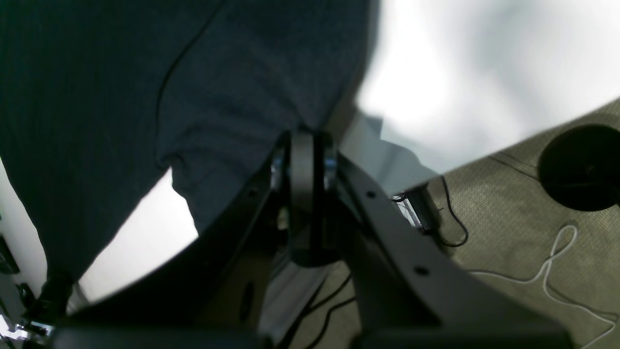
From this vantage point, how far off is the spot at pixel (599, 280)?
about 69.6 cm
From this vantage point, how far off is the spot at pixel (456, 220)?
about 81.8 cm
From this vantage point, how far off is the spot at pixel (572, 158)?
about 63.0 cm
From this vantage point, how far off is the spot at pixel (255, 205)?
about 8.0 cm
From this vantage point, how far off is the spot at pixel (433, 218)?
about 81.1 cm
From this vantage point, how far off is the spot at pixel (589, 174)?
about 62.3 cm
